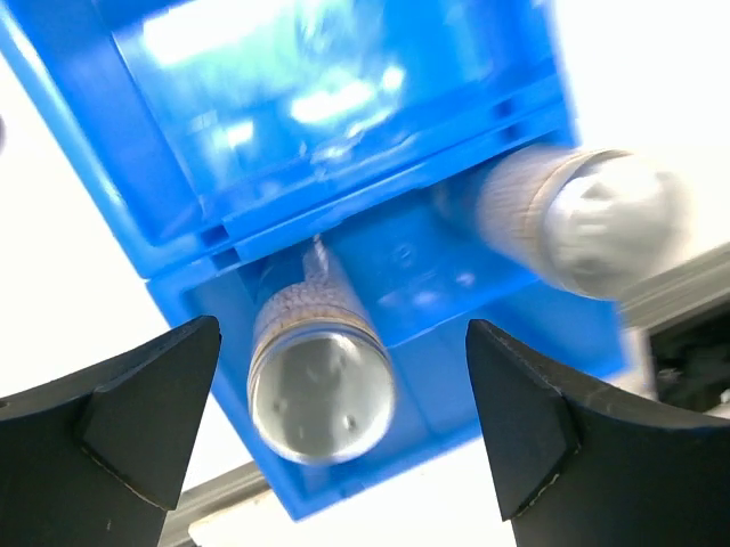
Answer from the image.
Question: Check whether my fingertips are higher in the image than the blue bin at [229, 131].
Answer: no

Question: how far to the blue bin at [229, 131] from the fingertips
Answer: 183 mm

